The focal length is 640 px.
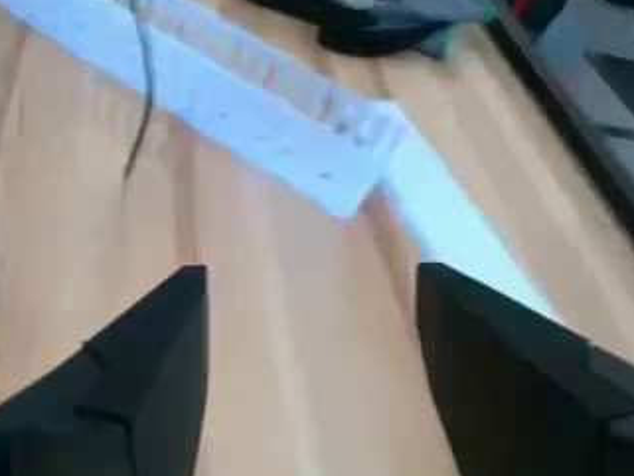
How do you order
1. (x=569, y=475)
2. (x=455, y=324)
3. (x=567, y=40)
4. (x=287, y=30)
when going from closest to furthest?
1. (x=569, y=475)
2. (x=455, y=324)
3. (x=287, y=30)
4. (x=567, y=40)

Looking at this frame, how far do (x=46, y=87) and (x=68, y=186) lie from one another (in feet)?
0.270

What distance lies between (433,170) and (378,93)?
0.088m

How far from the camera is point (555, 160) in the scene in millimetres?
503

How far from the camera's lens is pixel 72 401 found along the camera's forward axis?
2.39 inches

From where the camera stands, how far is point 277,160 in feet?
1.228

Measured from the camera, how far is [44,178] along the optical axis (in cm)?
32.1

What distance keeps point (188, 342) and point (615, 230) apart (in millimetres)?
445

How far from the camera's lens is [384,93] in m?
0.486

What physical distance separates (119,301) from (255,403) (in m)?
0.077

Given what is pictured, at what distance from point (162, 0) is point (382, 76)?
0.186 meters

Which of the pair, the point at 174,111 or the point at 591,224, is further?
the point at 591,224

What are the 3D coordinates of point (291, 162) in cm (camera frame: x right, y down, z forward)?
(-1.6, -4.4, 37.1)

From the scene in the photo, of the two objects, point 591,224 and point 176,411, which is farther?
point 591,224

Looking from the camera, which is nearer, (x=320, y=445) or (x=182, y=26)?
(x=320, y=445)

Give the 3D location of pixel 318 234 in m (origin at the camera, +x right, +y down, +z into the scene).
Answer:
(0.000, -0.003, 0.364)

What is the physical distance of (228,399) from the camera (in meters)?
0.279

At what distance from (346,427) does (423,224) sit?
14.7 cm

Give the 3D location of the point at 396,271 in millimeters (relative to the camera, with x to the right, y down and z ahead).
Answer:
(43, 18, 366)

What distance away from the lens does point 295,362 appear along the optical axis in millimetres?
304

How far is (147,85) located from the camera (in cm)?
38.5

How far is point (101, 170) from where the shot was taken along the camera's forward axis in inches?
13.34

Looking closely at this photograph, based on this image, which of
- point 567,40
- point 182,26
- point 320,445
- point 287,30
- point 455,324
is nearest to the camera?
point 455,324
